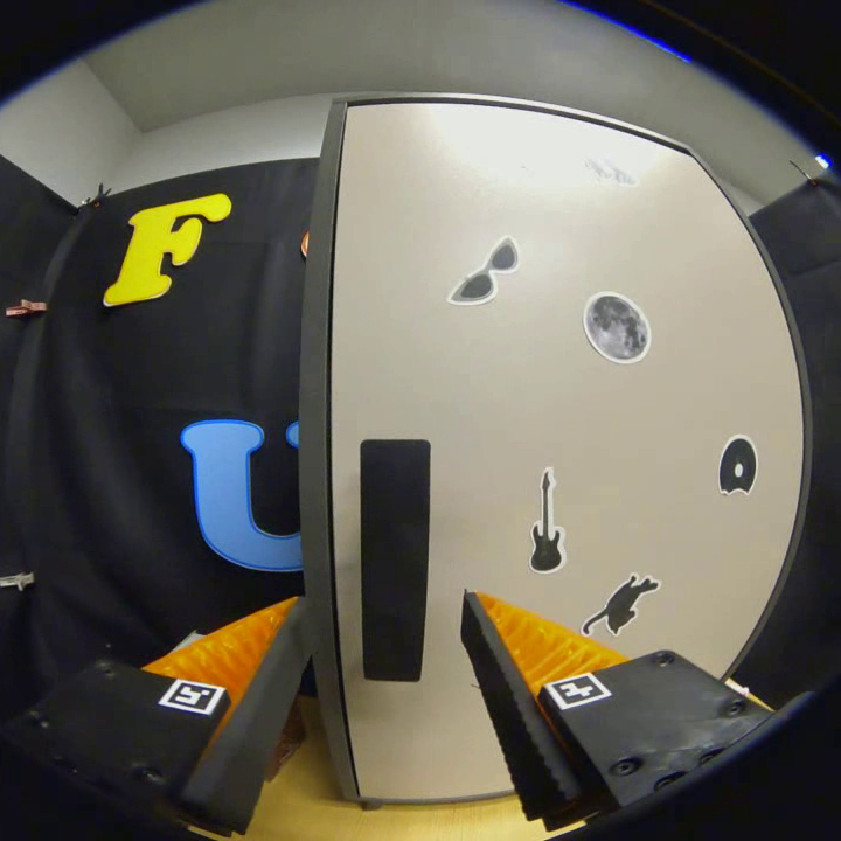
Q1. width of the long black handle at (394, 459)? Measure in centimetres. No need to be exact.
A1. 3 cm

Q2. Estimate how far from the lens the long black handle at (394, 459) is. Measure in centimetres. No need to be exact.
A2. 17 cm

